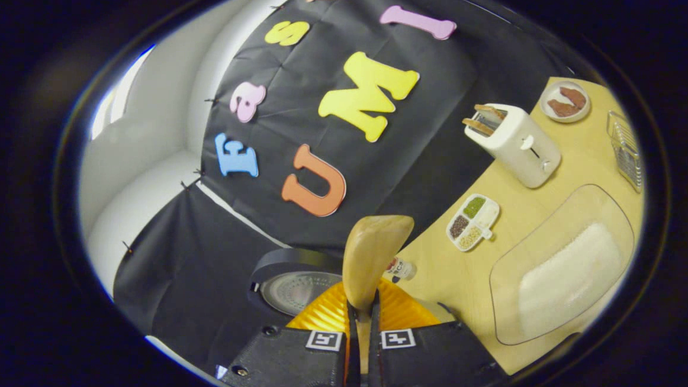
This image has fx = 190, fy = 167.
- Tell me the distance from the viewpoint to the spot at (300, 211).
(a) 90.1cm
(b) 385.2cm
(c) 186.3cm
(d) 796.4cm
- (a) 90.1cm
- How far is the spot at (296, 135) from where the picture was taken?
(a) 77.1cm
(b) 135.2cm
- (a) 77.1cm
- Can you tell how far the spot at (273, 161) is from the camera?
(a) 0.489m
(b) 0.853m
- (b) 0.853m
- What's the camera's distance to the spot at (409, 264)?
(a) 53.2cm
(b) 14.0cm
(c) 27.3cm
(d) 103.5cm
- (a) 53.2cm
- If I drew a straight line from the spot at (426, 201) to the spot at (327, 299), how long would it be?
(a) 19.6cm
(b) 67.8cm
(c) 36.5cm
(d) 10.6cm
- (b) 67.8cm
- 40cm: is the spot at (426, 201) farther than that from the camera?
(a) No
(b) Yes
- (b) Yes
